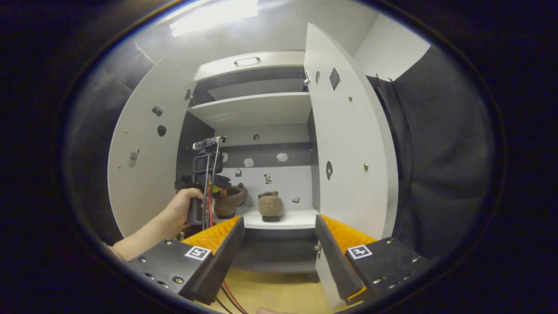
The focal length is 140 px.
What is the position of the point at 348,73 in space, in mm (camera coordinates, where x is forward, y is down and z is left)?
(135, -132, -91)

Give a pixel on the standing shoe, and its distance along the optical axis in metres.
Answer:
(270, 206), 0.383 metres

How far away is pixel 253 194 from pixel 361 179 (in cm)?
54.9

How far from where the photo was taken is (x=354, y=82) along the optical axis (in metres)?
0.128

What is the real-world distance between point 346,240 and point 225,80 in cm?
69.1

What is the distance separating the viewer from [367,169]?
13.2 cm

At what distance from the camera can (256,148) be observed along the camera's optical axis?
66.7 cm

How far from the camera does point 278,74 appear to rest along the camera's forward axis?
48.4cm

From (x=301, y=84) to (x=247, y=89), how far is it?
0.850 feet

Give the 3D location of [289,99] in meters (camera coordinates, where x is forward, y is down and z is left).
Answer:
(0.447, -0.244, -0.033)

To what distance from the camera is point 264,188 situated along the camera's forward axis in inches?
24.70

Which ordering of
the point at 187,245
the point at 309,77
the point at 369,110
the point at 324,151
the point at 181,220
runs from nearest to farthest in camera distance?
the point at 187,245 < the point at 369,110 < the point at 181,220 < the point at 324,151 < the point at 309,77

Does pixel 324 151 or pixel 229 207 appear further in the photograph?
pixel 229 207

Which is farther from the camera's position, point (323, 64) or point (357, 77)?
point (323, 64)

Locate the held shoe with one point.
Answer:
(230, 200)

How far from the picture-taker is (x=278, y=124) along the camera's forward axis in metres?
0.675

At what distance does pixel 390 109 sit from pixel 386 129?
984mm

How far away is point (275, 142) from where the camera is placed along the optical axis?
66.5 centimetres

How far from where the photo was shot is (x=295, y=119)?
61.7cm
